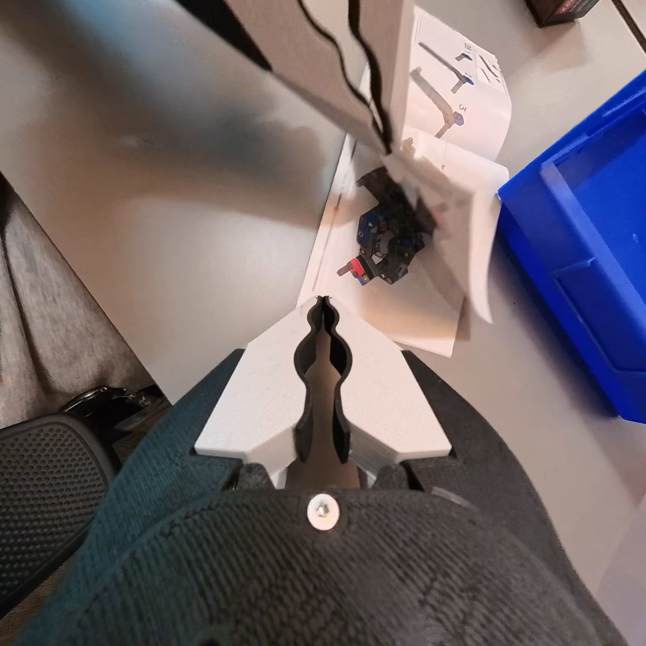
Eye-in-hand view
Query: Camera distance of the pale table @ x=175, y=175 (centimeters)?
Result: I'd estimate 14.6 cm.
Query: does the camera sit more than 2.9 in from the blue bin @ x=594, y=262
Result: Yes.
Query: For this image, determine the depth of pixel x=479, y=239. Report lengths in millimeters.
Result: 169 mm from the camera.
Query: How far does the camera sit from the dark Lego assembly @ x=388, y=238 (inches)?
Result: Estimated at 6.8 in.
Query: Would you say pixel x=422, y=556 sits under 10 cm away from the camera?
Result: Yes.
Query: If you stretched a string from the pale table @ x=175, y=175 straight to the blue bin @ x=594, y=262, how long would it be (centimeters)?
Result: About 23.4 cm apart.
